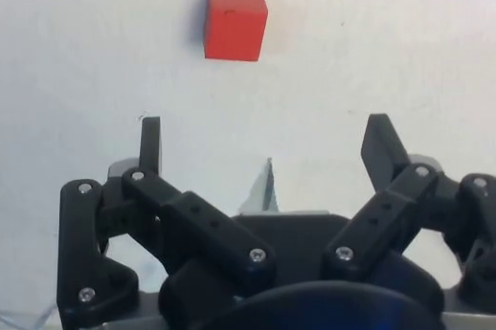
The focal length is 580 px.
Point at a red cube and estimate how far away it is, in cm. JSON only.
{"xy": [235, 22], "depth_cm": 51.2}
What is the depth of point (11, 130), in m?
0.64
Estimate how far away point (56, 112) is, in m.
0.63
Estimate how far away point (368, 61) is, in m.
0.60
